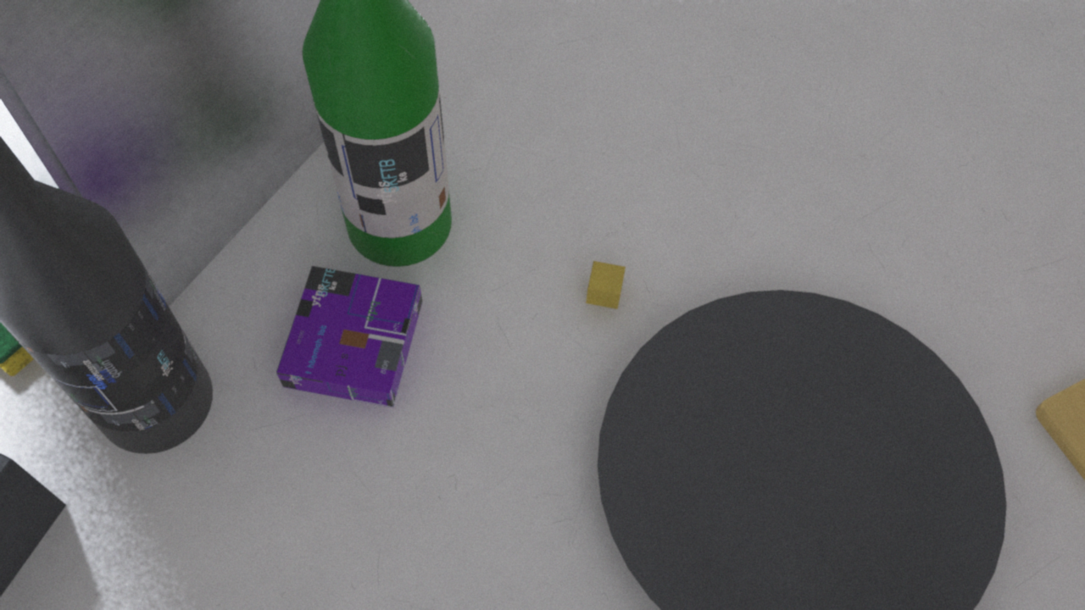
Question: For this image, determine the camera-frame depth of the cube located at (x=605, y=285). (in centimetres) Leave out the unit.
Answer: 74.8

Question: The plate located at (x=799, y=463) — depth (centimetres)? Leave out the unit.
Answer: 71.1

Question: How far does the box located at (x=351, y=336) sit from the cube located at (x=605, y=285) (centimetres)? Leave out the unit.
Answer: 17.4

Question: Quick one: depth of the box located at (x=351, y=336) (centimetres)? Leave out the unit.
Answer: 72.3

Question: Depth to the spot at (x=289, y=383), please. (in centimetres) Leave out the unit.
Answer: 72.3

